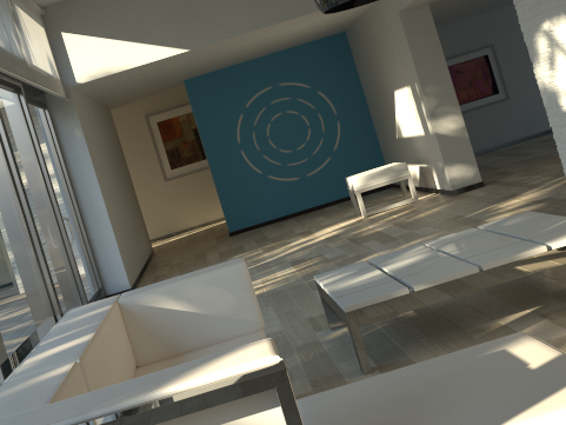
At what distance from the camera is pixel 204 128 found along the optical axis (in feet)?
45.9

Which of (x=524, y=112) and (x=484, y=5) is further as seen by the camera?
(x=524, y=112)

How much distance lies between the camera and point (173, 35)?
34.5 ft

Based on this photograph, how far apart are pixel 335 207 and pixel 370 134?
1211 millimetres

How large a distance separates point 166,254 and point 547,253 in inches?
396

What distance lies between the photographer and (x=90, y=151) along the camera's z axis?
1061 centimetres

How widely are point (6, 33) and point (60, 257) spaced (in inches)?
70.7

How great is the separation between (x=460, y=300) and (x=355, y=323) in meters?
1.15

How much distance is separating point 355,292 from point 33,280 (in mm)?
2397

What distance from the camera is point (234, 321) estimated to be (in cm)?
416

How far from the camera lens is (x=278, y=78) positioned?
14032 millimetres

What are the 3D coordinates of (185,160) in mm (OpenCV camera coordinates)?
(-1677, -888, 17805)

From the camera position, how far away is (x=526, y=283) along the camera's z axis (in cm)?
548

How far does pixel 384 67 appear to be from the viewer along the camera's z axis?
40.2ft

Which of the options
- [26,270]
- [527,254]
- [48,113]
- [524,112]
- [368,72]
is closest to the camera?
[527,254]

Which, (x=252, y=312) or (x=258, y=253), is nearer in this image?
(x=252, y=312)

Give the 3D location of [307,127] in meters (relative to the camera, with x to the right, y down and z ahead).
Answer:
(0.33, -1.14, 14.10)

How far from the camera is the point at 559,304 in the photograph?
4815 mm

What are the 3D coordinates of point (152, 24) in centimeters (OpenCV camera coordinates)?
(-133, -191, 1048)

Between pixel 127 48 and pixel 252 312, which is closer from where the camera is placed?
pixel 252 312

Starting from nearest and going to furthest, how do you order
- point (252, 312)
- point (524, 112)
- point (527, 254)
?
point (252, 312) < point (527, 254) < point (524, 112)

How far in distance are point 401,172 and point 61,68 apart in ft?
12.3

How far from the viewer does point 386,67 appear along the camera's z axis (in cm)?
1213
